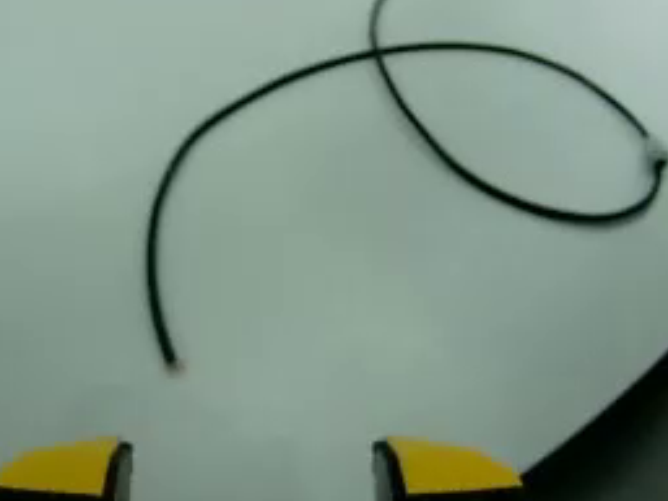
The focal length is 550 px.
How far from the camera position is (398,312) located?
292mm

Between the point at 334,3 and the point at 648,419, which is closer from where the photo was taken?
the point at 648,419

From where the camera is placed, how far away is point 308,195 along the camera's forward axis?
1.117 feet

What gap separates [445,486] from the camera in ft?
0.300

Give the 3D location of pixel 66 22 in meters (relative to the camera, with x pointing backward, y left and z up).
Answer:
(-0.465, 0.262, 0.227)

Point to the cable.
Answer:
(271, 81)

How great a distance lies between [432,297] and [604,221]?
0.503 feet

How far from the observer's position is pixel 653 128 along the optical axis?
446 mm

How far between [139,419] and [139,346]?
4.0 cm

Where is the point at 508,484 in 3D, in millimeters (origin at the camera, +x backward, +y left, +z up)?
(-91, -33, -43)

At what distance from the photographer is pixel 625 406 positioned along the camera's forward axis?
0.274 metres

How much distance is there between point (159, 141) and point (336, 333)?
7.35 inches

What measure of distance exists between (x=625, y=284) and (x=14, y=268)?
1.230 feet

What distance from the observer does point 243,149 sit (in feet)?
1.189

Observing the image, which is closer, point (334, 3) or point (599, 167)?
point (599, 167)

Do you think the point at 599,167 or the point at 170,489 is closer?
the point at 170,489

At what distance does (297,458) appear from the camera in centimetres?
23.5

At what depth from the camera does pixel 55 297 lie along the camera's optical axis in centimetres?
27.1
